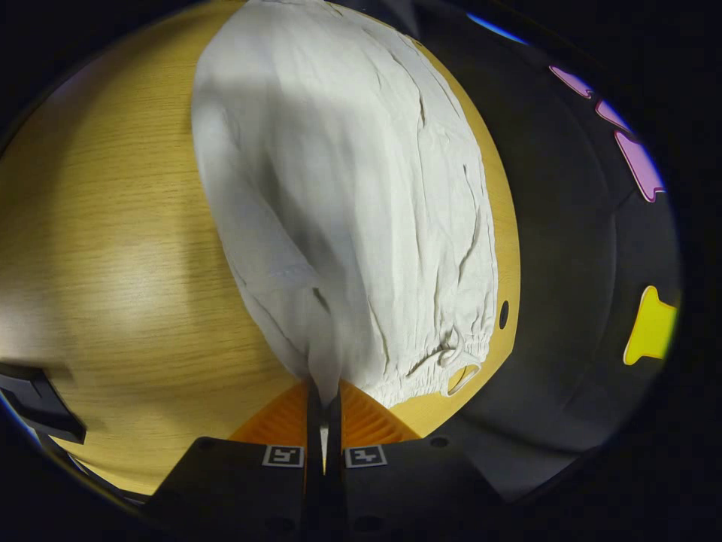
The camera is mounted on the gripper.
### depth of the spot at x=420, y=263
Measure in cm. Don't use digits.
Nineteen centimetres

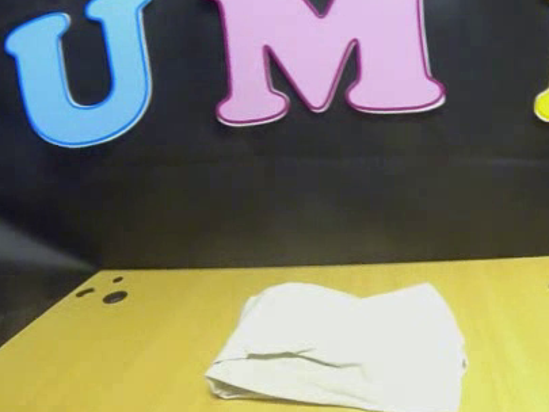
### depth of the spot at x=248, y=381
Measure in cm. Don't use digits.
Forty-one centimetres

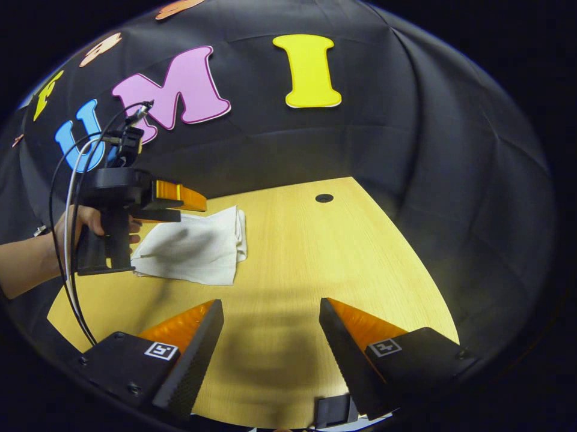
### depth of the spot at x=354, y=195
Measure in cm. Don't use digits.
Fifty-seven centimetres

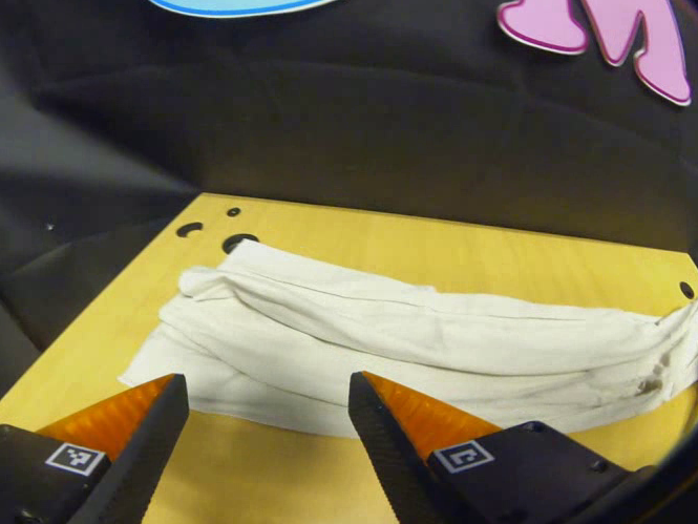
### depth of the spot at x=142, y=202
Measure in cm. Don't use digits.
Fifty-four centimetres

